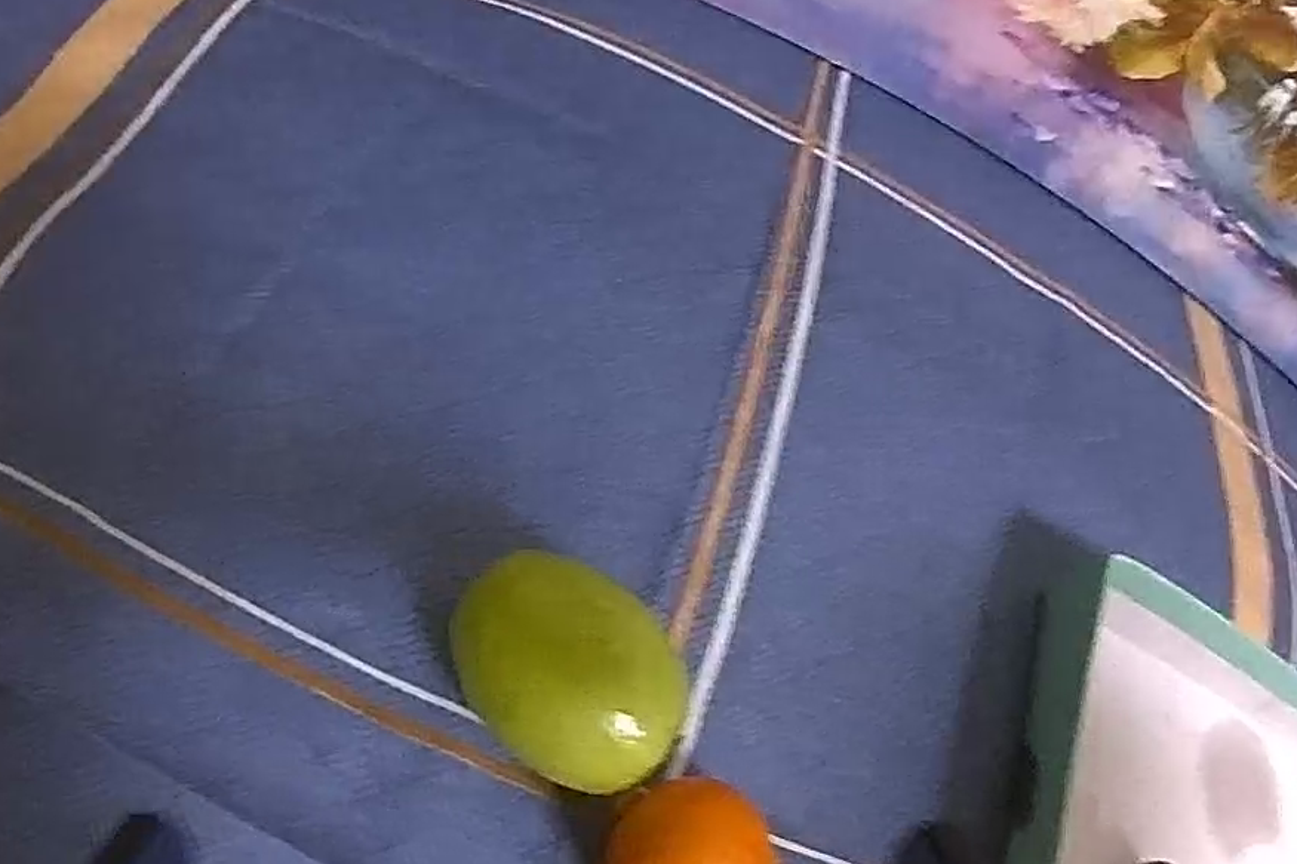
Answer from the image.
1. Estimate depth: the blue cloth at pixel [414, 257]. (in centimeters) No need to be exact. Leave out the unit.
23
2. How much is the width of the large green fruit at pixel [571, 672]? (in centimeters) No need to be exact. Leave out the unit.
5
